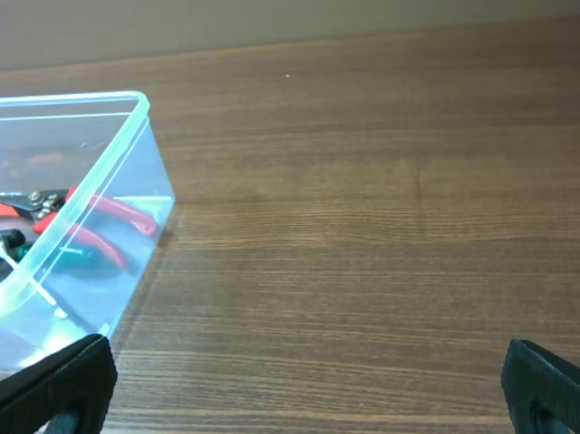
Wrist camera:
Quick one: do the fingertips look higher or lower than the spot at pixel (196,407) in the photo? higher
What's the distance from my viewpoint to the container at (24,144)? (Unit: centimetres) 35.7 cm
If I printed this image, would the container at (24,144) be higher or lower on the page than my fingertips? higher
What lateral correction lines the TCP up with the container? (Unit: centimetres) 25.7 cm left
